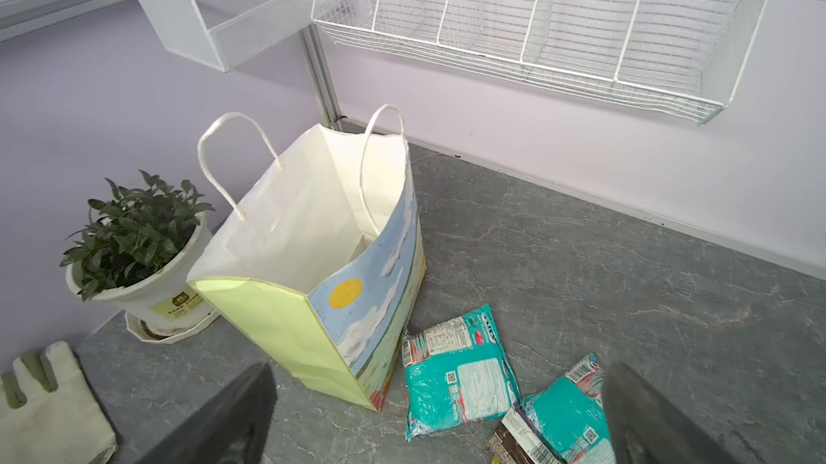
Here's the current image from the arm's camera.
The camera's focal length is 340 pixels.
**Question:** To pass between the blue packet seen at (460, 381) and the cream glove without going around either, which side of the blue packet seen at (460, 381) should the fingers skim past, left or right?
**Answer:** left

**Question:** To push the cream glove aside, should the gripper travel along the right or left part of the frame?
**Answer:** left

